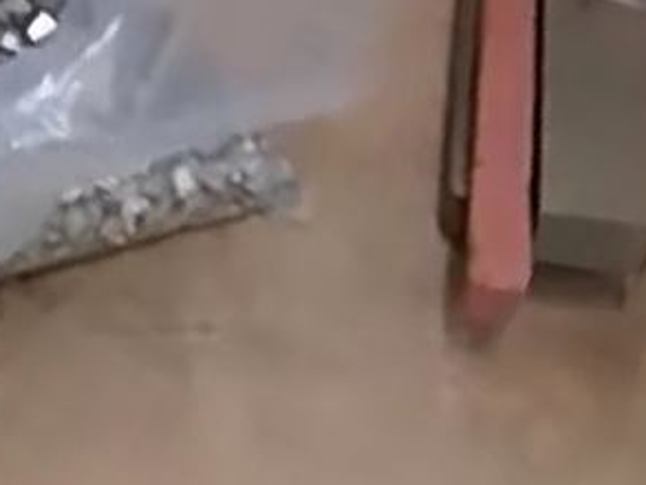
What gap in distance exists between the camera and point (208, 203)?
360 mm

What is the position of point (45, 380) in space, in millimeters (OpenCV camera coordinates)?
(-57, 29, 334)

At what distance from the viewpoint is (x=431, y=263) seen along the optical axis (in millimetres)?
363

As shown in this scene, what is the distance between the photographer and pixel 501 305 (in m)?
0.328

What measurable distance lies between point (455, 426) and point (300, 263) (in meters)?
0.049

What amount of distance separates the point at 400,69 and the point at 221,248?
0.230ft

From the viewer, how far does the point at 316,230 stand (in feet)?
1.200

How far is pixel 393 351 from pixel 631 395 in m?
0.048

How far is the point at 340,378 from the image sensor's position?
0.343 meters

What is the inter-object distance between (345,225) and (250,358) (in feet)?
0.136

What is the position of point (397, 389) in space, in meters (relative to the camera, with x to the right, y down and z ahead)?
(0.015, 0.030, 0.343)

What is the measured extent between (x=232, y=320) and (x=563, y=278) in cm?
7.0

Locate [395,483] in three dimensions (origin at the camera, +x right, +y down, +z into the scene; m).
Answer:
(0.014, 0.047, 0.325)

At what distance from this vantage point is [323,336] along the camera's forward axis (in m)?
0.349

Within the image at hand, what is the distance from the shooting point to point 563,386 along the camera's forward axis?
35.1cm

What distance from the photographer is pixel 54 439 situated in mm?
324

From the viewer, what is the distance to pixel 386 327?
0.351 metres
